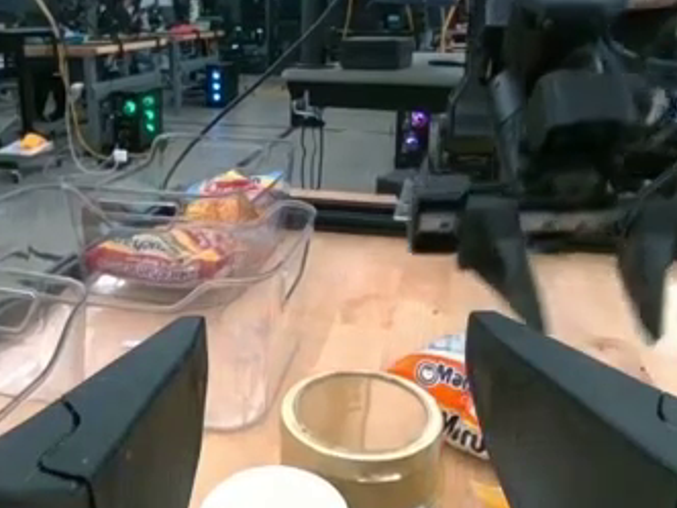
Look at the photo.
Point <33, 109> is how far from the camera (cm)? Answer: 404.2
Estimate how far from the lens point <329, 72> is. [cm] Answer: 117.0
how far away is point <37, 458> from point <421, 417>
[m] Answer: 0.196
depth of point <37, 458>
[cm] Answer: 6.0
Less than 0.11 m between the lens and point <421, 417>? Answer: Nope
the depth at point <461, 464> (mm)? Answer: 396
